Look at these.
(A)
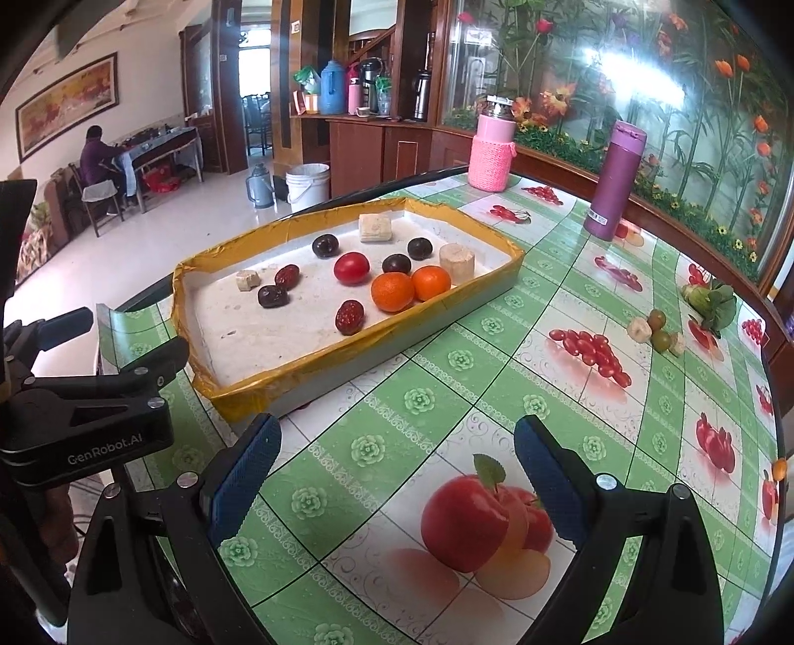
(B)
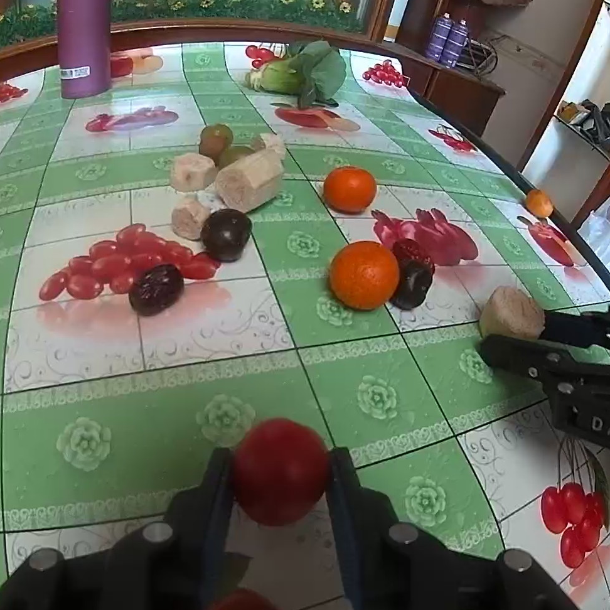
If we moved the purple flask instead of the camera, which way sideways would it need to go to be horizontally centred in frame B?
right
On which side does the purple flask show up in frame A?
right
